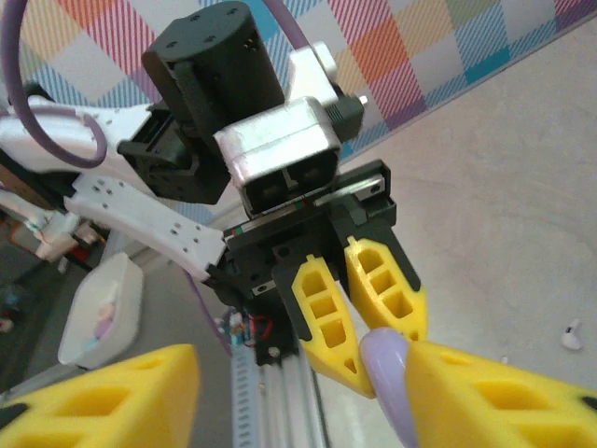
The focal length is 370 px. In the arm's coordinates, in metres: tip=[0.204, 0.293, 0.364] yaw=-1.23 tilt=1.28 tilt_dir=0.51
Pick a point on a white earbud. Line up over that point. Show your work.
White earbud: pixel (569, 340)
Spot straight below the gripper: below the picture
Offset right in the picture ≈ 0.115 m
Offset up in the picture ≈ 0.127 m
Picture right, in the arm's axes = (cos(yaw), sin(yaw)) = (cos(-1.23), sin(-1.23)) = (0.334, -0.942)
Picture up, in the arm's axes = (-sin(yaw), cos(yaw)) = (0.942, 0.334)
Move = offset right * picture right + offset up * picture up = 0.115 * (0.334, -0.942) + 0.127 * (0.942, 0.334) = (0.158, -0.066) m
New position = tip + move = (0.204, 0.293) + (0.158, -0.066) = (0.362, 0.227) m
Distance to move = sqrt(0.158^2 + (-0.066)^2) = 0.171 m
Lined up to begin with (within 0.02 m)? 0.171 >= 0.02, so no
